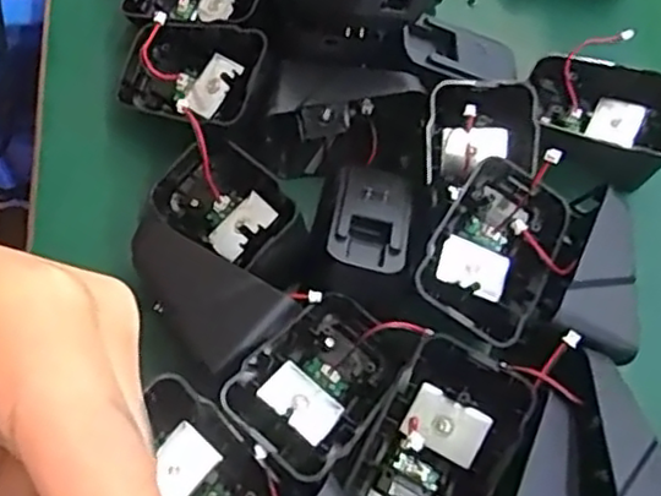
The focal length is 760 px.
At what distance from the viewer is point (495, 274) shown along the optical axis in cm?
30.7

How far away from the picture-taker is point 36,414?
5.02 inches

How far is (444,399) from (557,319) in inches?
1.98

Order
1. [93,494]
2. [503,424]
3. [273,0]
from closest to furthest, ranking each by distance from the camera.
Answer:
[93,494]
[503,424]
[273,0]

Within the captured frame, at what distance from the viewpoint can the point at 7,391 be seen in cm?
12.8

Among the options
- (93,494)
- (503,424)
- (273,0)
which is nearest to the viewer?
(93,494)

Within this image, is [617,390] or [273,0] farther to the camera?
[273,0]

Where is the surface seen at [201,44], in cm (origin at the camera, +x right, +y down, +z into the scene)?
(-5.7, -9.0, 32.7)

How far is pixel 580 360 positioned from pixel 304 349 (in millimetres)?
98

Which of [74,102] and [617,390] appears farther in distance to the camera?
[74,102]

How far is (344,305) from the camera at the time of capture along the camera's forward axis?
303 mm

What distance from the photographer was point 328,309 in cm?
30.3

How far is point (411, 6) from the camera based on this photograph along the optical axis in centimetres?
30.1

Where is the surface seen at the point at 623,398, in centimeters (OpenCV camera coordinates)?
(10.1, 5.2, 27.9)

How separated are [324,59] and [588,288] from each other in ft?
0.457

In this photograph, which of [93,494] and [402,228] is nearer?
[93,494]

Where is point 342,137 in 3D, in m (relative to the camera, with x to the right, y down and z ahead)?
(0.005, -0.050, 0.344)

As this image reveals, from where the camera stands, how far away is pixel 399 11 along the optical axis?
0.994 feet

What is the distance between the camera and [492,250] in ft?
1.020

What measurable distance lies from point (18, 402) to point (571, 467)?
0.647ft

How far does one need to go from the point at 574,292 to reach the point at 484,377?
0.150 ft

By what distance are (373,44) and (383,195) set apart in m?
0.065

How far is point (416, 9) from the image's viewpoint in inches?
11.94
